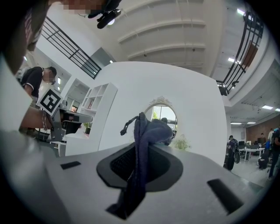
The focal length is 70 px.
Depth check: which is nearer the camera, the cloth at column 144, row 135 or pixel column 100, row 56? The cloth at column 144, row 135.
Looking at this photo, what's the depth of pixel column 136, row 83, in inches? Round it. 49 in.
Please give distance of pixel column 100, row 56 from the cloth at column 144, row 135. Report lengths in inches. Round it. 205 in.
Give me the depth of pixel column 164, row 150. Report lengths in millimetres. 73 mm.
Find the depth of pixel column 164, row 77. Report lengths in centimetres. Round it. 103 cm.
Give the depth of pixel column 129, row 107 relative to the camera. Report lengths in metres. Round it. 1.07 m.
